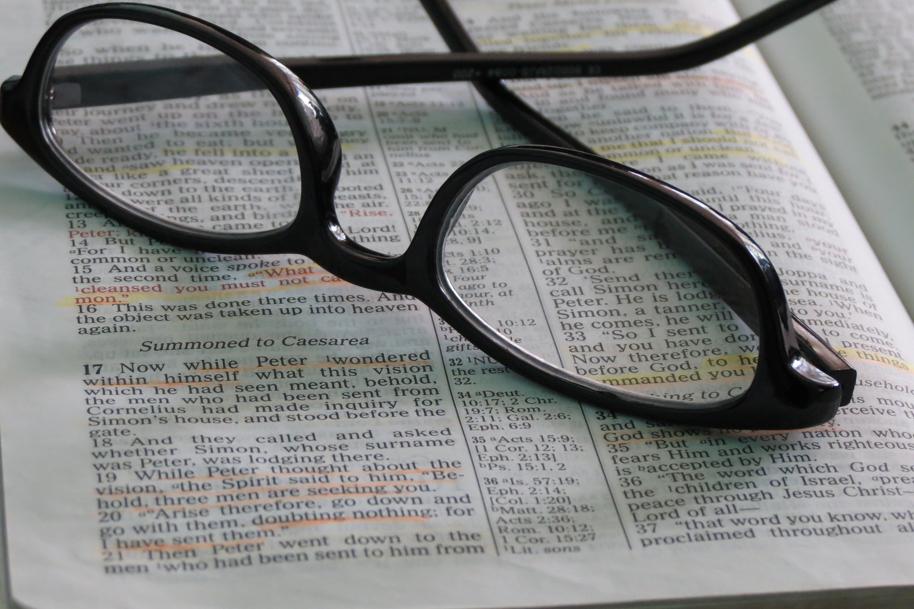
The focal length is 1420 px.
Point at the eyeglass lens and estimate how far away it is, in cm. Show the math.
Position in the image: (602, 284)
Endpoints: (460, 213), (756, 361)
Apparent span = √((756 - 460)² + (361 - 213)²) = 331 px
True span ≈ 4.8 cm
Depth = focal length · true span / apparent span = 1420 · 4.8 / 331 = 20.6 cm
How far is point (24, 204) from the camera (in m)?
0.212
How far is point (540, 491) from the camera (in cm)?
18.3
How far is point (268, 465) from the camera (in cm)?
18.2
